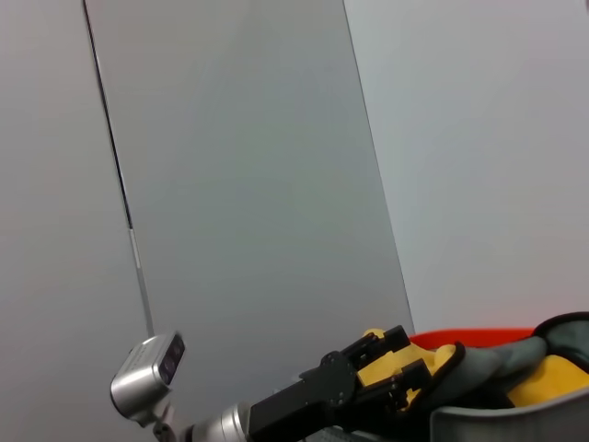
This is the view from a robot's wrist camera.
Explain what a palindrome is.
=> A palindrome is a word or phrase that reads the same forwards and backwards, such as "level".
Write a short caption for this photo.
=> Robot gripper beside yellow and grey fabric
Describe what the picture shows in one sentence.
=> A black robotic gripper reaches toward a bundle of yellow and grey fabric with dark edging, with a silver camera-like device at the lower left and plain pale panels behind.
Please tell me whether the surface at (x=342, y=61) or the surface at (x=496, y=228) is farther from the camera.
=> surface at (x=342, y=61)
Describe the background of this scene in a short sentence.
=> The background is made of plain, pale grey and white panels with narrow seams between them.
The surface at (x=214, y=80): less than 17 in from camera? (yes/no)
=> No
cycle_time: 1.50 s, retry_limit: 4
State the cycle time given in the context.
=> The cycle time is 1.50 s.
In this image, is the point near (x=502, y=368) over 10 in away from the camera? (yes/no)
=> Yes
